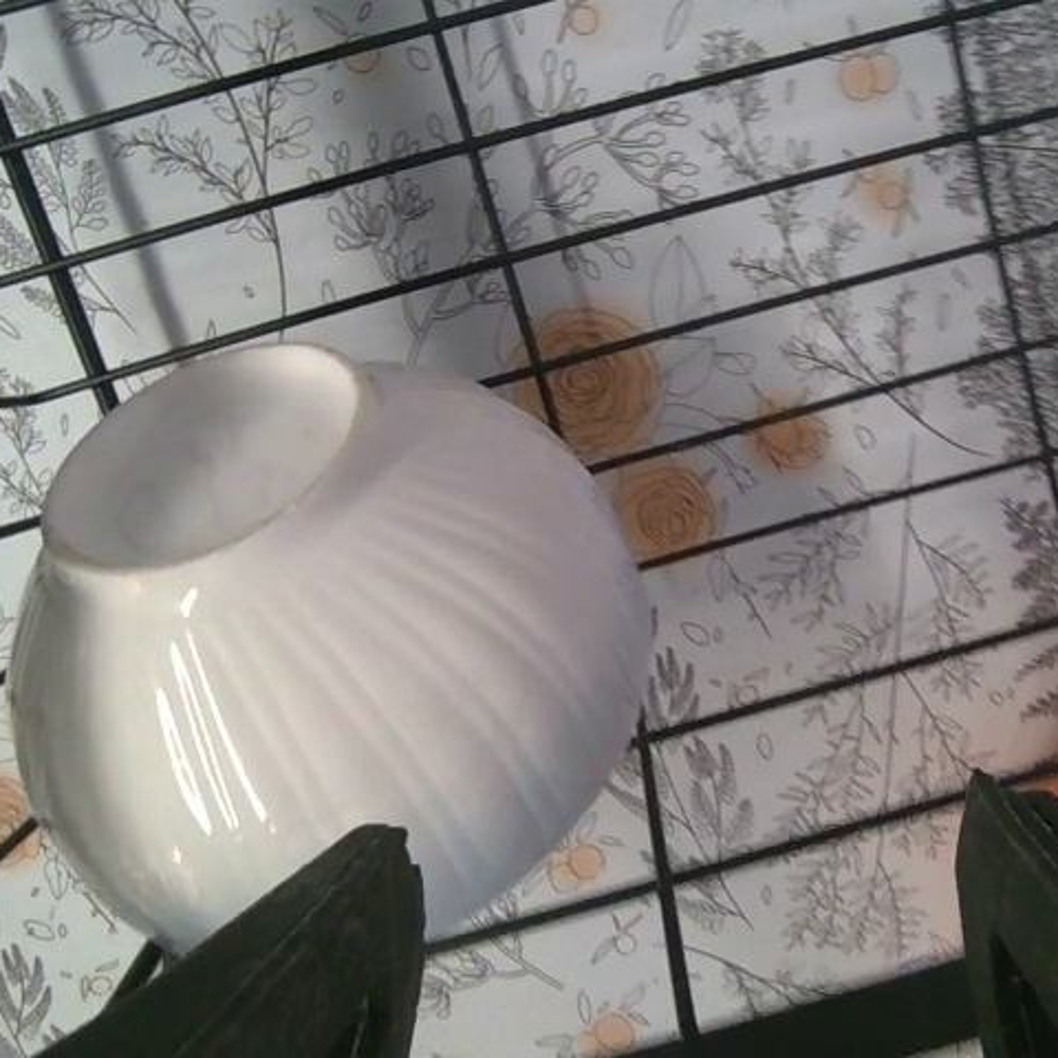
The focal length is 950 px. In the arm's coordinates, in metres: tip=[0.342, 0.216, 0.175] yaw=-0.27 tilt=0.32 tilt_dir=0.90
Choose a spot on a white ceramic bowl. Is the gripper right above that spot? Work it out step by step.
White ceramic bowl: at (338, 618)
Where the gripper would land: (640, 661)
Offset right in the picture: about -0.045 m
Offset up in the picture: about 0.017 m
Picture right, in the arm's axes = (cos(yaw), sin(yaw)) = (cos(-0.27), sin(-0.27)) = (0.964, -0.267)
Picture up, in the arm's axes = (-sin(yaw), cos(yaw)) = (0.267, 0.964)
Move = offset right * picture right + offset up * picture up = -0.045 * (0.964, -0.267) + 0.017 * (0.267, 0.964) = (-0.039, 0.028) m
Target = tip + move = (0.342, 0.216) + (-0.039, 0.028) = (0.303, 0.244) m
Length of the move = sqrt((-0.039)^2 + 0.028^2) = 0.048 m
Lined up (within 0.02 m)? 0.048 >= 0.02, so no
